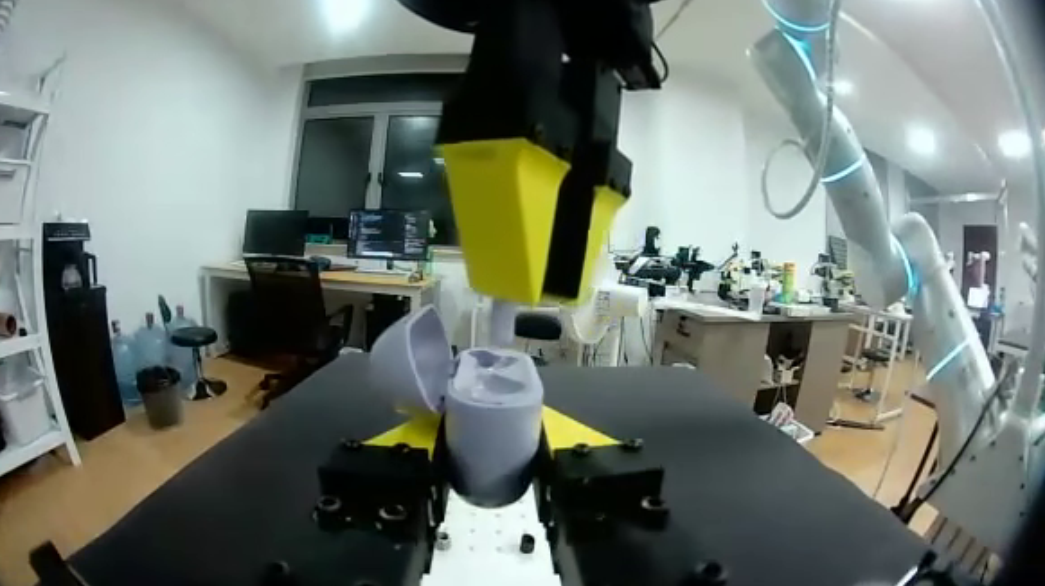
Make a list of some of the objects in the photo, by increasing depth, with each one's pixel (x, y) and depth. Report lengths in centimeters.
wooden desk: [731, 346], 133.1 cm
black round stool: [195, 338], 163.0 cm
black office chair: [301, 337], 175.6 cm
black office chair: [529, 326], 199.3 cm
wooden desk: [216, 279], 228.5 cm
computer monitor: [267, 232], 242.0 cm
computer monitor: [389, 236], 244.8 cm

